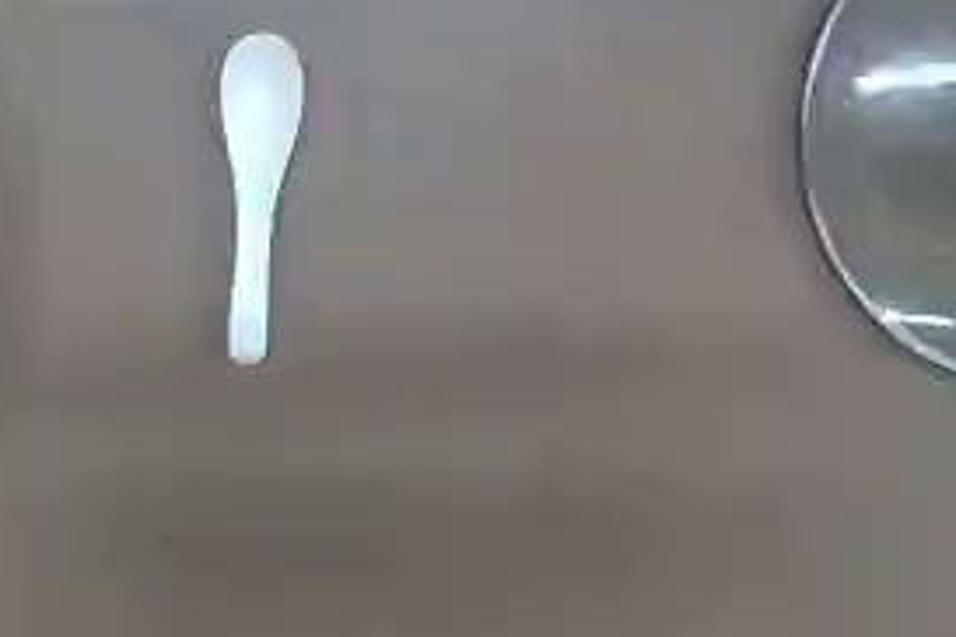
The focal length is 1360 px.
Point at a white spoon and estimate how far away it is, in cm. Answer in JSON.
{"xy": [264, 85], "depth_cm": 59.2}
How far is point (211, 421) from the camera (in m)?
0.618
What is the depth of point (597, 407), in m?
0.614
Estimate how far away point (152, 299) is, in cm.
61.1
